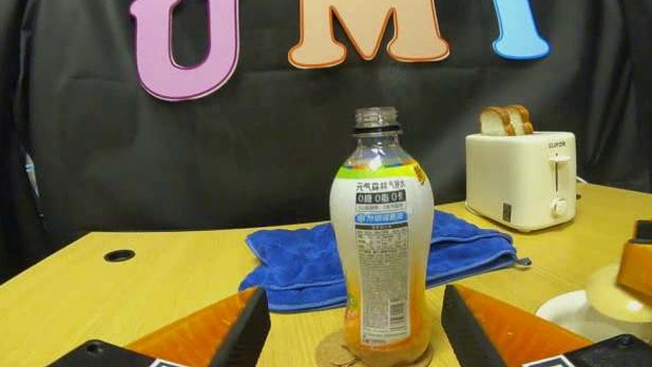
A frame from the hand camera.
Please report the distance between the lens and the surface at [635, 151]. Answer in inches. 30.5 in.
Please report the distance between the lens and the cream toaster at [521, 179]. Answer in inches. 16.6 in.
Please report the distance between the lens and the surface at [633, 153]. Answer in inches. 30.6 in.
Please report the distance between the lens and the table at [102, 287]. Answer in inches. 13.0 in.
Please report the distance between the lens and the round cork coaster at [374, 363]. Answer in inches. 7.7 in.
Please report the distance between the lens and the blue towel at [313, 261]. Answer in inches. 15.1 in.
